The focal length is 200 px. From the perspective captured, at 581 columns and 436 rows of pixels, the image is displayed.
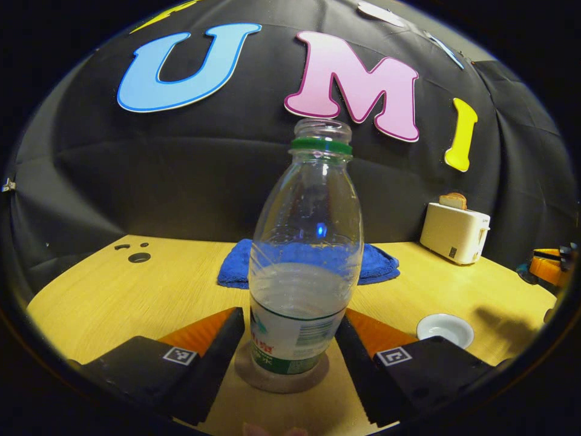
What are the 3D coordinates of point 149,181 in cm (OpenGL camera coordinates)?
(-29.7, 8.9, -32.7)

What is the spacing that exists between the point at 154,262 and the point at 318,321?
36.2cm

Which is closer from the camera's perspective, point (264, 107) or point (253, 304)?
point (253, 304)

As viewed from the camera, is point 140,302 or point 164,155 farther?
point 164,155

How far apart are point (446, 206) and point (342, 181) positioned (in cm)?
57.8

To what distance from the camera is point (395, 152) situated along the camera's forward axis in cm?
39.7

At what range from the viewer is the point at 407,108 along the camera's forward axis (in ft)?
1.13

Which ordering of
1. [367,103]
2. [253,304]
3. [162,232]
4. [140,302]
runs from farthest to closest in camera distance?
[162,232], [367,103], [140,302], [253,304]

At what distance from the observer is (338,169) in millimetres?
87

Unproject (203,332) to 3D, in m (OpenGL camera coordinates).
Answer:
(-0.056, -0.084, -0.095)

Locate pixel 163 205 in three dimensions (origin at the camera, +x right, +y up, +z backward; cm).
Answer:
(-27.6, 3.2, -35.7)

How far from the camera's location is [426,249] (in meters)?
0.49

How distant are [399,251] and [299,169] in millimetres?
503

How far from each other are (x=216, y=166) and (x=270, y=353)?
349 millimetres

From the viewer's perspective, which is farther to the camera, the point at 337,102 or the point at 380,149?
the point at 380,149

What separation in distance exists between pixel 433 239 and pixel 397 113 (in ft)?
1.37

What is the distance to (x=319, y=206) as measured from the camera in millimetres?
84

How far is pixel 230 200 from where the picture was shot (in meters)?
0.38

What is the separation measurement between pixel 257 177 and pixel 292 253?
308 mm

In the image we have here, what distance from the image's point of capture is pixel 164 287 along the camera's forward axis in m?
0.24

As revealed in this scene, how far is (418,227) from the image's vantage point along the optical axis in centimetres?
51.3

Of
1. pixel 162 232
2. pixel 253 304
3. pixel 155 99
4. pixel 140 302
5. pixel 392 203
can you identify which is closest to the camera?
pixel 253 304

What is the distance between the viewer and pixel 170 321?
0.18 metres
